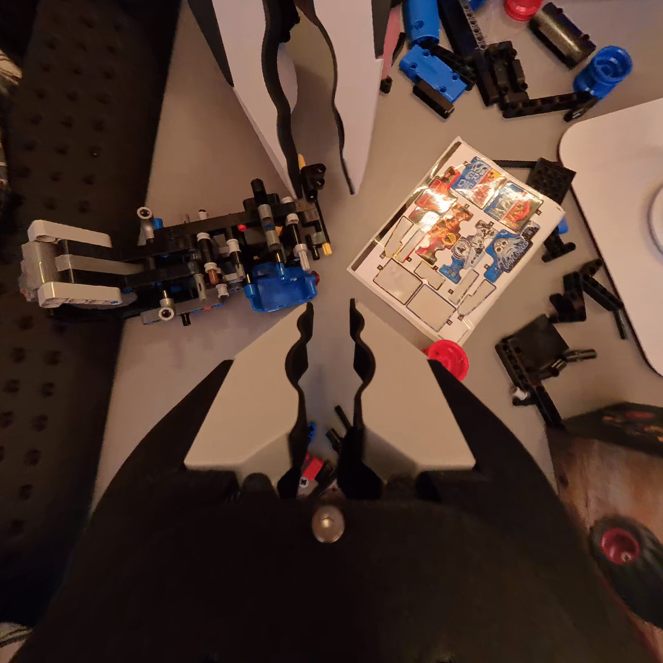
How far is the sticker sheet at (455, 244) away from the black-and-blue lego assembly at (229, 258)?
about 174 mm
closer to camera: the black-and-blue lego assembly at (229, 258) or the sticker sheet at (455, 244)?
the black-and-blue lego assembly
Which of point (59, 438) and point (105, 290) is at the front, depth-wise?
point (105, 290)
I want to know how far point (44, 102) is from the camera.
about 207 mm
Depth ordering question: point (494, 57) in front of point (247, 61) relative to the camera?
nope
